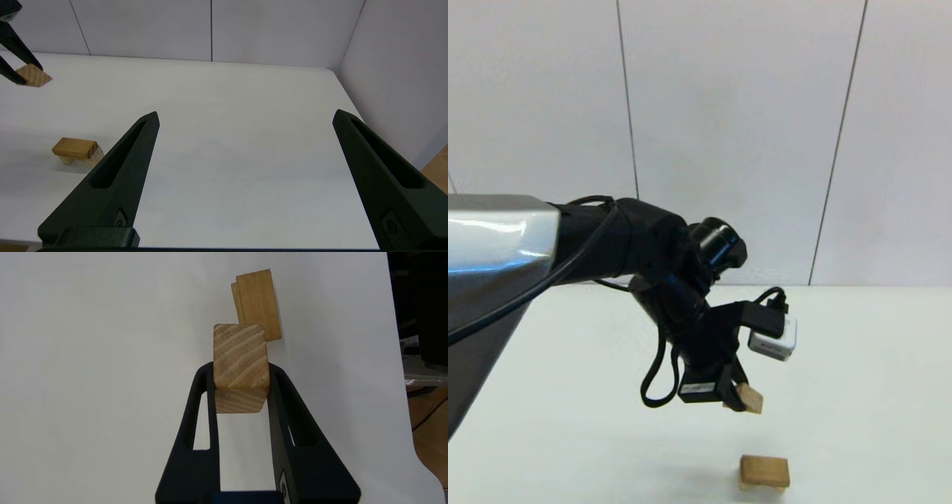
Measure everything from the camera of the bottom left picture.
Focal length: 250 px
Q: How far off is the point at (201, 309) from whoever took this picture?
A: I'd say 26.1 cm.
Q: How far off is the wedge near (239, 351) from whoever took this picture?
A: I'd say 11.7 cm.
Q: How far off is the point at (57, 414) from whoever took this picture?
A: I'd say 29.3 cm.
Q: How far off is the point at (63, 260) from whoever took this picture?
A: I'd say 25.8 cm.
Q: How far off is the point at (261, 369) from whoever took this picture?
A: I'd say 11.3 cm.
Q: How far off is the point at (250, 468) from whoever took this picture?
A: I'd say 29.3 cm.
